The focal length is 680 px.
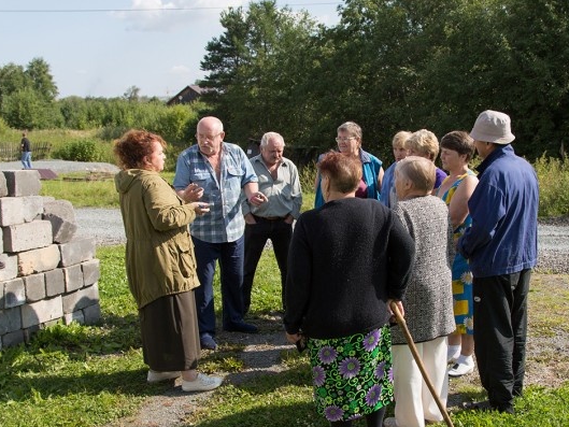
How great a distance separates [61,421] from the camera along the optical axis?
4620mm

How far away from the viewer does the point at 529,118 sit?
20274 millimetres

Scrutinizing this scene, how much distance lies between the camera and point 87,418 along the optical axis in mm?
4639

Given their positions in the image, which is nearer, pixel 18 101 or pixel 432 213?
pixel 432 213

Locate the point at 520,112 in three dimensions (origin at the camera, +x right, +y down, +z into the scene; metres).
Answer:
(7.22, -3.10, 20.52)

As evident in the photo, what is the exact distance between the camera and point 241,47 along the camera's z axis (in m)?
48.1

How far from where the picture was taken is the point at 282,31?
156 ft

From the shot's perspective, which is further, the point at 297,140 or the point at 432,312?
the point at 297,140

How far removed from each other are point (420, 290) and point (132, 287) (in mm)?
2109

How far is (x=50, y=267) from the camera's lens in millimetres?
6338

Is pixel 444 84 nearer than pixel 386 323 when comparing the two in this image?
No

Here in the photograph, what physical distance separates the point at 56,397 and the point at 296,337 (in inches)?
87.2

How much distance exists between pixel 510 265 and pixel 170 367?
2.50 meters

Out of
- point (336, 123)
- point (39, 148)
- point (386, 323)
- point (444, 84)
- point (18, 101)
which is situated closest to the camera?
point (386, 323)

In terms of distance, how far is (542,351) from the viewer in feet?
18.2

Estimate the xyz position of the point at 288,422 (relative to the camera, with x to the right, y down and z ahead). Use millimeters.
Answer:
(30, 1378, 4452)

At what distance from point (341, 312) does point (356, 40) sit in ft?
91.5

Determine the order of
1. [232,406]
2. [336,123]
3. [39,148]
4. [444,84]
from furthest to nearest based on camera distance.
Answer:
[39,148] → [336,123] → [444,84] → [232,406]

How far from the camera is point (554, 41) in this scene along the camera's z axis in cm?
1969

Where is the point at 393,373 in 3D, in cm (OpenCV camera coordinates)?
(67, 98, 410)

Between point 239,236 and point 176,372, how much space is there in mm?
1322

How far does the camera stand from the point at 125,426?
4.56m

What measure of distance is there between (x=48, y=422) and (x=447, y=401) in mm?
2712
